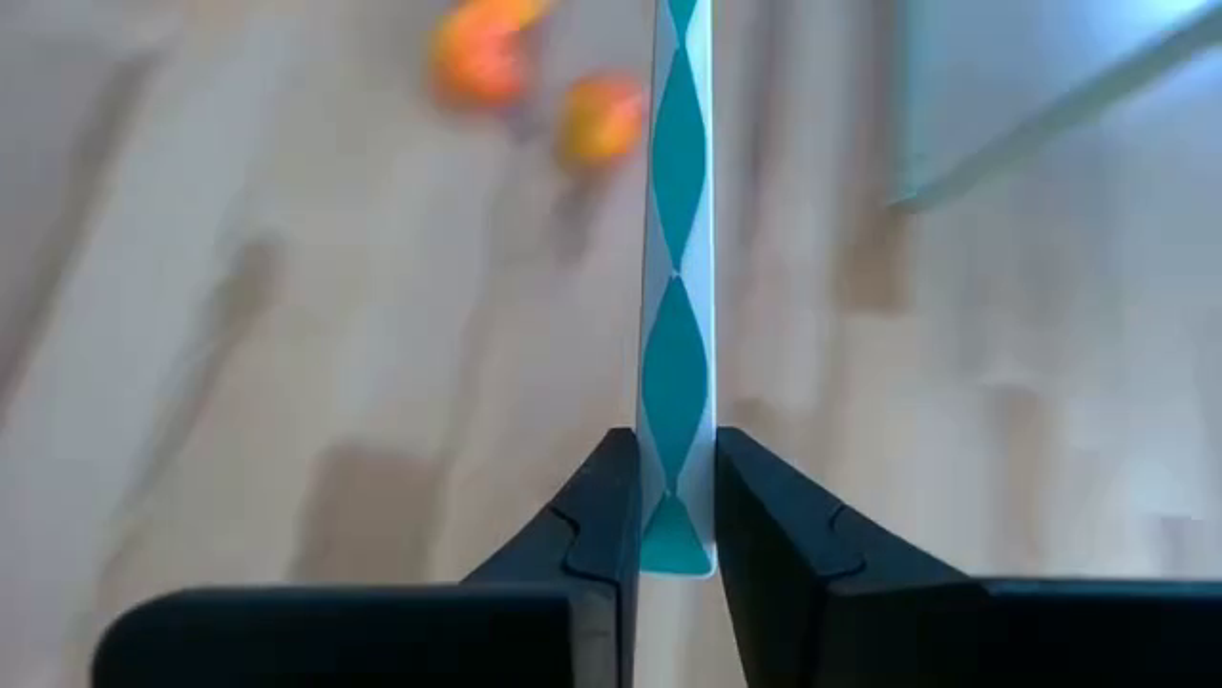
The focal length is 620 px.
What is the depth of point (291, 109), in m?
0.225
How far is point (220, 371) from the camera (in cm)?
20.1
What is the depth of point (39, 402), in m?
0.186
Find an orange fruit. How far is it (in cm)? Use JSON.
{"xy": [604, 102], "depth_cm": 22.8}
